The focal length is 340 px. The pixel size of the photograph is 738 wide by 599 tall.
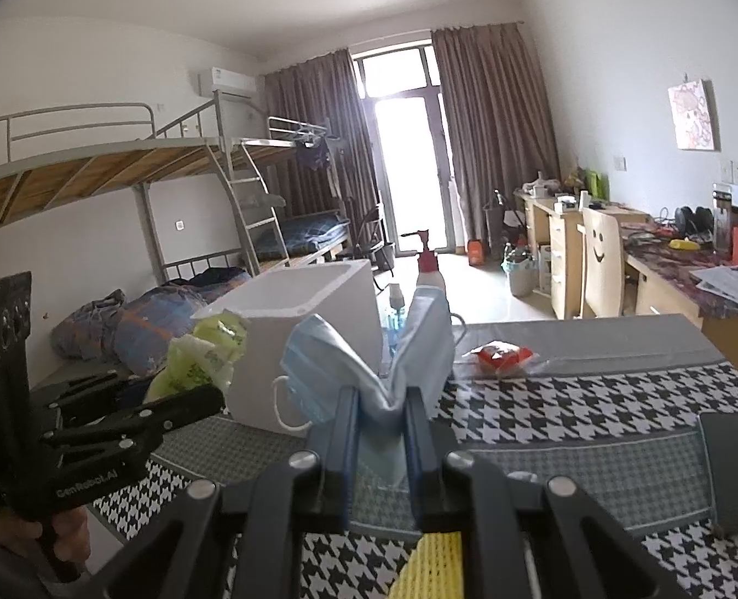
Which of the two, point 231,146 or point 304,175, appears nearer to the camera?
point 231,146

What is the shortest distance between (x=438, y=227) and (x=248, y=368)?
3771 millimetres

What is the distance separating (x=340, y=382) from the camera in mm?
128

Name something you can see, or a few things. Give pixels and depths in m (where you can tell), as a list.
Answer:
- small water bottle (395, 314)
- folded blue face mask (425, 352)
- yellow sponge cloth (427, 582)
- dark grey case (730, 467)
- red packet (501, 355): 0.412 m
- table (598, 407): 0.306 m

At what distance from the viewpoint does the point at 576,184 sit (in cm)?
225.1

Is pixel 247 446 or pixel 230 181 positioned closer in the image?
pixel 247 446

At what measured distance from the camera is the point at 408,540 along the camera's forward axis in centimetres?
22.1

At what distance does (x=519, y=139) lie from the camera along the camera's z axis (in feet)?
10.13

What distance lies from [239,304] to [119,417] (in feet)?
0.99

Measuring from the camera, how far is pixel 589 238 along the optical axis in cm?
109.1

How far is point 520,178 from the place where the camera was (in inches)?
127.52

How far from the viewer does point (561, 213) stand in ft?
5.07

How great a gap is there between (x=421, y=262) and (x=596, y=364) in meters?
0.28

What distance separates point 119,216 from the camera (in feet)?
6.53

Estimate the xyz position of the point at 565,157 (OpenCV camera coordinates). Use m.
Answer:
(1.938, -1.430, 2.709)

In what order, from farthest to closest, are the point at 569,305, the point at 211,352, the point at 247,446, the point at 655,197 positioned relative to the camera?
the point at 569,305
the point at 655,197
the point at 247,446
the point at 211,352

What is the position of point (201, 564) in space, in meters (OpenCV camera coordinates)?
(-0.032, 0.050, 0.042)

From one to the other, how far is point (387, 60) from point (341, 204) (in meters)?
1.93
